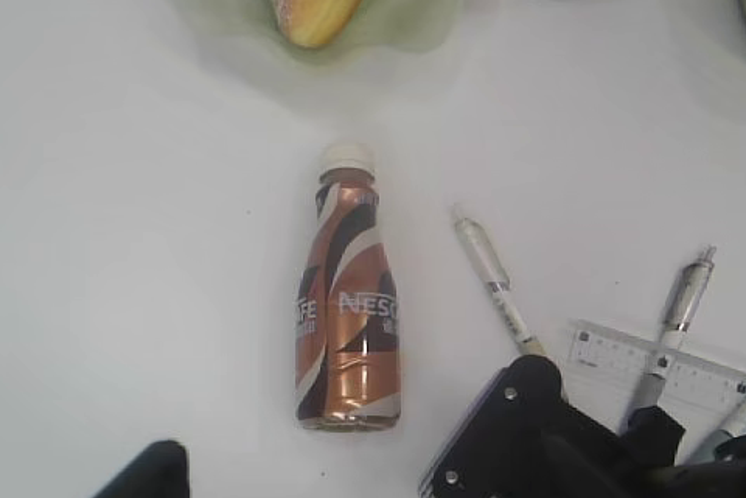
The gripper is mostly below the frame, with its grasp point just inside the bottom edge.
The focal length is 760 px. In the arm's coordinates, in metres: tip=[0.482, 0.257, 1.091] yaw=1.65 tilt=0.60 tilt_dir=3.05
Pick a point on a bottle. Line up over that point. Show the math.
Bottle: at (347, 316)
Going straight down, the gripper lands at: (286, 471)
Gap right in the image ≈ 0.028 m
Gap up in the image ≈ 0.080 m
Image right, in the arm's axes = (cos(yaw), sin(yaw)) = (cos(1.65), sin(1.65)) = (-0.079, 0.997)
Image up, in the arm's axes = (-sin(yaw), cos(yaw)) = (-0.997, -0.079)
Move = gap right × image right + gap up × image up = 0.028 × (-0.079, 0.997) + 0.080 × (-0.997, -0.079) = (-0.082, 0.022) m
Target = tip + move = (0.482, 0.257) + (-0.082, 0.022) = (0.400, 0.279) m
Length of the move = √((-0.082)² + 0.022²) = 0.085 m
Already lined up (within 0.02 m)? 0.085 ≥ 0.02, so no
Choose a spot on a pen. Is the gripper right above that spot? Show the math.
Pen: at (695, 277)
Going straight down, the gripper lands at: (286, 471)
Gap right in the image ≈ 0.251 m
Gap up in the image ≈ 0.119 m
Image right, in the arm's axes = (cos(yaw), sin(yaw)) = (cos(1.65), sin(1.65)) = (-0.079, 0.997)
Image up, in the arm's axes = (-sin(yaw), cos(yaw)) = (-0.997, -0.079)
Move = gap right × image right + gap up × image up = 0.251 × (-0.079, 0.997) + 0.119 × (-0.997, -0.079) = (-0.138, 0.241) m
Target = tip + move = (0.482, 0.257) + (-0.138, 0.241) = (0.344, 0.498) m
Length of the move = √((-0.138)² + 0.241²) = 0.278 m
Lined up (within 0.02 m)? 0.278 ≥ 0.02, so no
